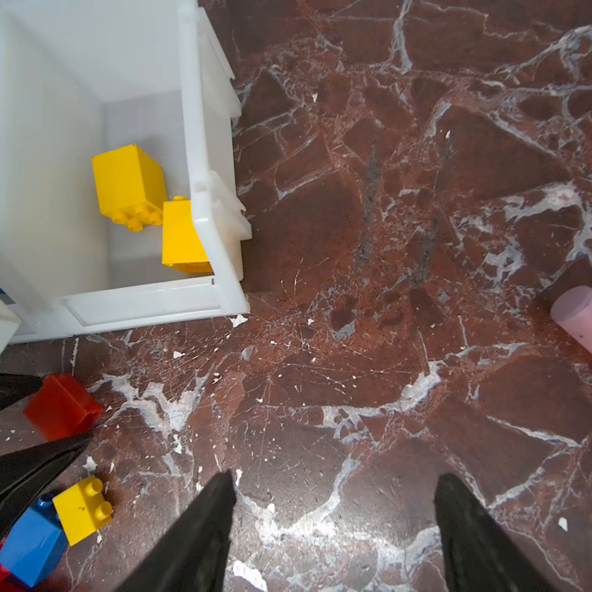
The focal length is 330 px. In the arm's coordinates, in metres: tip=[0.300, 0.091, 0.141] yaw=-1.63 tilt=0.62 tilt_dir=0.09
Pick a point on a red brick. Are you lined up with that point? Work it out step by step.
Red brick: pixel (60, 405)
Spot straight below the gripper: (348, 406)
Offset right in the image ≈ -0.194 m
Offset up in the image ≈ 0.002 m
Image right, in the arm's axes = (cos(yaw), sin(yaw)) = (cos(-1.63), sin(-1.63)) = (-0.059, -0.998)
Image up, in the arm's axes = (-sin(yaw), cos(yaw)) = (0.998, -0.059)
Move = offset right × image right + offset up × image up = -0.194 × (-0.059, -0.998) + 0.002 × (0.998, -0.059) = (0.013, 0.193) m
Goal = tip + move = (0.300, 0.091) + (0.013, 0.193) = (0.313, 0.284) m
Length of the move = √(0.013² + 0.193²) = 0.193 m
Lined up (within 0.02 m)? 0.193 ≥ 0.02, so no
